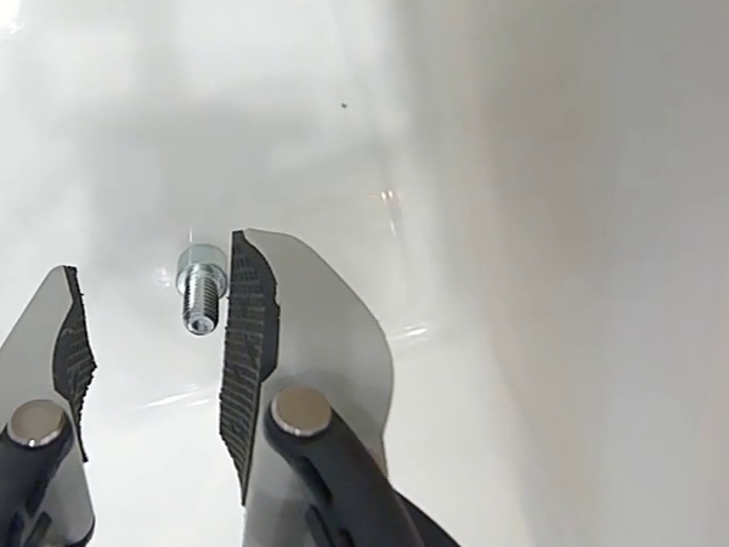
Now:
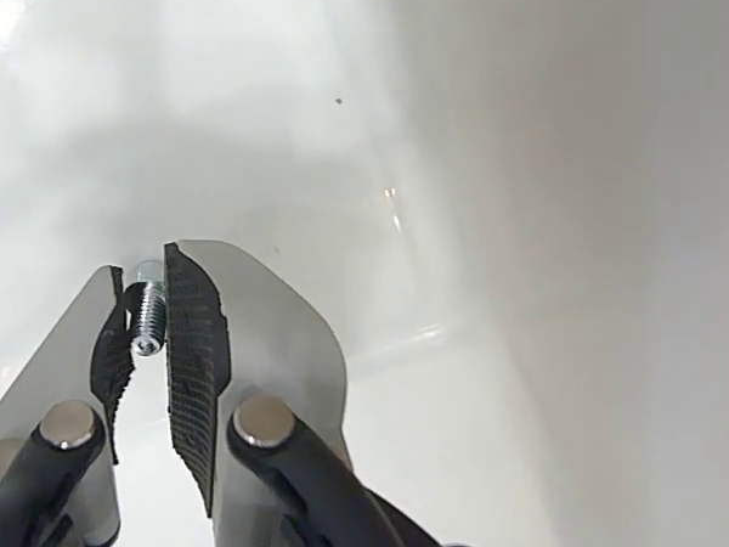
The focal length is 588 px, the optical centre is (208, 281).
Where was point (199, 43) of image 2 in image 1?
[215, 39]
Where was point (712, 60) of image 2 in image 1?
[694, 79]
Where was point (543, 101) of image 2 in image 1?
[535, 110]
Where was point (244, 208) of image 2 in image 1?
[248, 199]
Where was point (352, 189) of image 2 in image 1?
[352, 185]
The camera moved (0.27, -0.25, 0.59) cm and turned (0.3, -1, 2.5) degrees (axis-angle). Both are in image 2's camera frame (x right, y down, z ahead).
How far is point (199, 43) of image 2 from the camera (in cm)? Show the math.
Same point in image 1: (215, 39)
Lens distortion: small
Corrected for the turn = (215, 39) rotated by (-0.3, 1, -2.5) degrees = (215, 42)
Disparity in x = 215 − 199 = 16 px
Pixels from centre = 215 − 208 = 7 px
Depth = (focal length × move right − pixels from centre × move ahead) / disparity = (588 × 0.27 − 7 × 0.59) / 16 = (158.76 − 4.13) / 16 = 154.63 / 16 = 9.7 cm
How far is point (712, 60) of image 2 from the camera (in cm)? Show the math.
Same point in image 1: (694, 79)
Lens distortion: too large to triangulate
Depth by eye ≈ 9.8 cm
